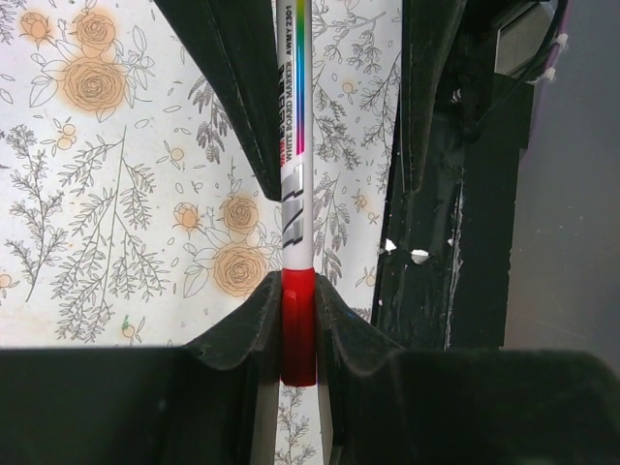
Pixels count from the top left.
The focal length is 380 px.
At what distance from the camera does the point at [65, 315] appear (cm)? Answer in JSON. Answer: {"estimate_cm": 25.8}
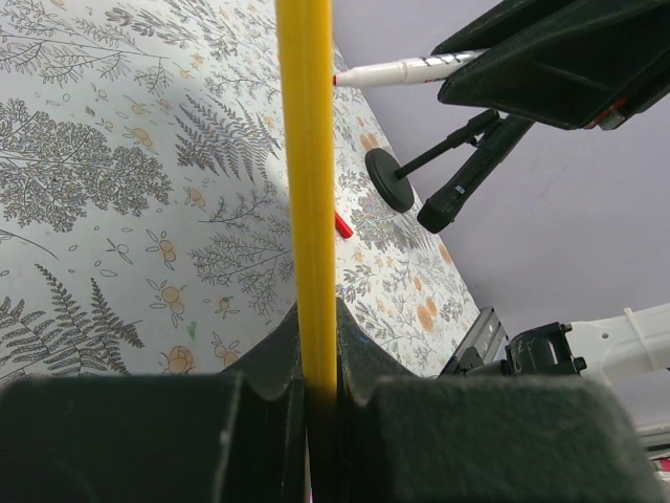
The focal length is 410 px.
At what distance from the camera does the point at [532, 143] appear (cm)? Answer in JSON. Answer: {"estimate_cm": 70.2}
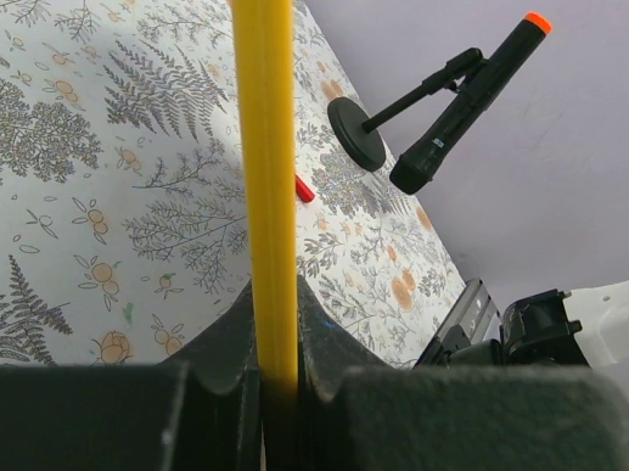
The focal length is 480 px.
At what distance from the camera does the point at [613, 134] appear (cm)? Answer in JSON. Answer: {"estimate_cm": 67.6}
